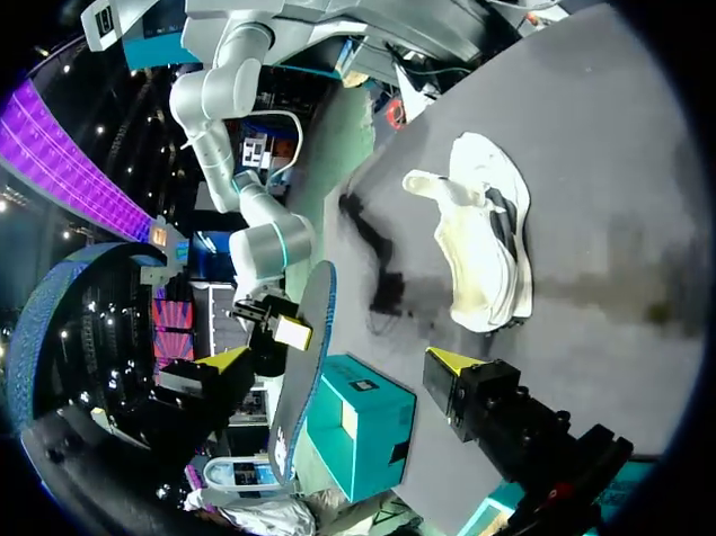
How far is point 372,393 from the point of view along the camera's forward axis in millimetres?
470

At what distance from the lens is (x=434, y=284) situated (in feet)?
1.45

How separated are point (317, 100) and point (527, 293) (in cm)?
503.5

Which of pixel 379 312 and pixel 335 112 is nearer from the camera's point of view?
pixel 379 312

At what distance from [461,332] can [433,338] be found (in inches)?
2.83

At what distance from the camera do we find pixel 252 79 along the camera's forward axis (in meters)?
0.33

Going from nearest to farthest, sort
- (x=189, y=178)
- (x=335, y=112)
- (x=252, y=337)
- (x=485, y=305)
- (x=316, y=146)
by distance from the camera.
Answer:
(x=485, y=305) → (x=252, y=337) → (x=335, y=112) → (x=316, y=146) → (x=189, y=178)

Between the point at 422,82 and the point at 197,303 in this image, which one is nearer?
the point at 422,82

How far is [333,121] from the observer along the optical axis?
319.7cm

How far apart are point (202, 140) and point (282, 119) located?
487.1 centimetres

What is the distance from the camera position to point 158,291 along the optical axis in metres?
4.61

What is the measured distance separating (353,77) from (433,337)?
208.9cm

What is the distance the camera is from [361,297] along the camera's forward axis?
702 mm

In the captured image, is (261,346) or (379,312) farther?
(379,312)

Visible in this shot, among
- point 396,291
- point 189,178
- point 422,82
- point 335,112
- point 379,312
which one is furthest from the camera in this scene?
point 189,178

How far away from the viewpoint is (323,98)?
148.17 inches

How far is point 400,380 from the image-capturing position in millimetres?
506

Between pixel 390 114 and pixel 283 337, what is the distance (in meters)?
1.94

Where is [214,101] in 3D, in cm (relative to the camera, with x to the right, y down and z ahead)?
(-26.8, -31.7, 30.9)

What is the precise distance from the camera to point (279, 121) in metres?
4.15

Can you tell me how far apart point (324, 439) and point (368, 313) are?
47.1cm

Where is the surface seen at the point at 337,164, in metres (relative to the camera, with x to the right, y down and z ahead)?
(-0.257, -1.343, 2.900)

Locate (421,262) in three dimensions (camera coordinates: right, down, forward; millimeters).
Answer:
(129, -10, 478)
